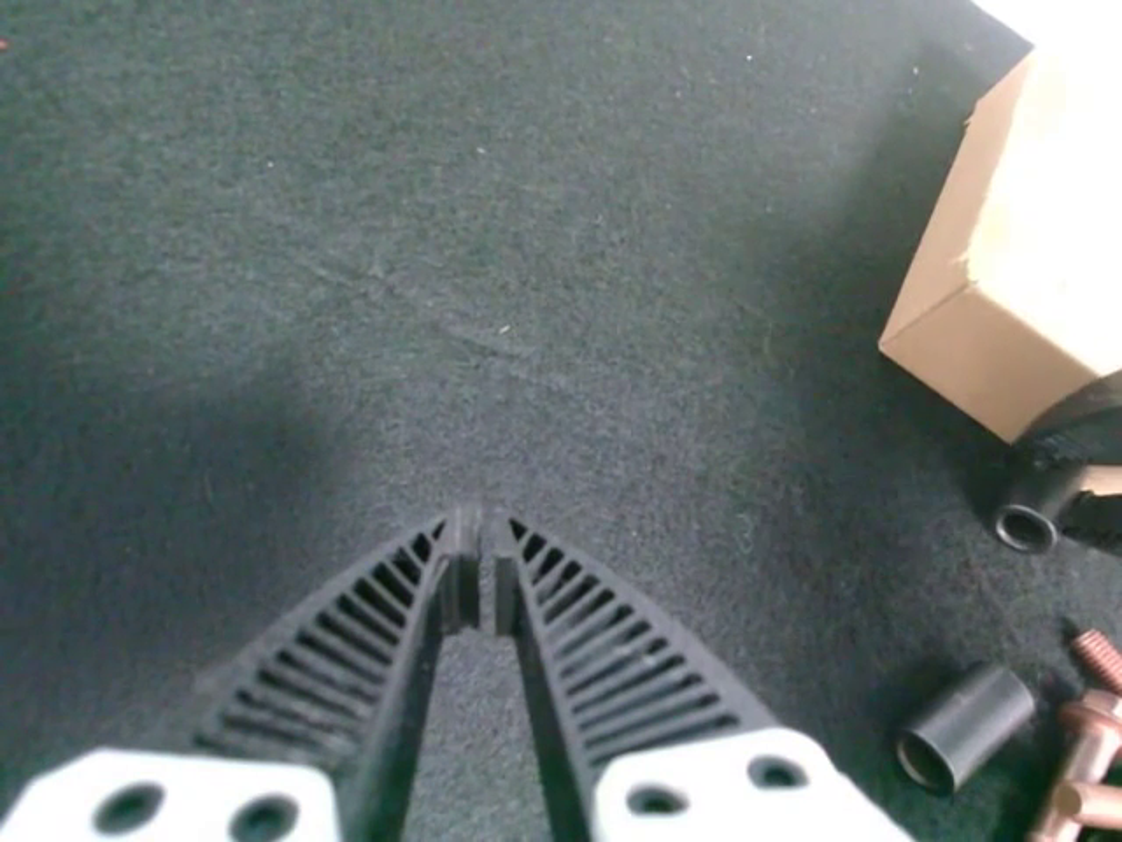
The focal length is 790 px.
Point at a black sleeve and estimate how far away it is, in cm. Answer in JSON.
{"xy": [963, 728], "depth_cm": 18.5}
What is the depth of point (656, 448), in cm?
20.2
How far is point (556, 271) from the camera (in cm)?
21.4
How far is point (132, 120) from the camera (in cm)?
19.6
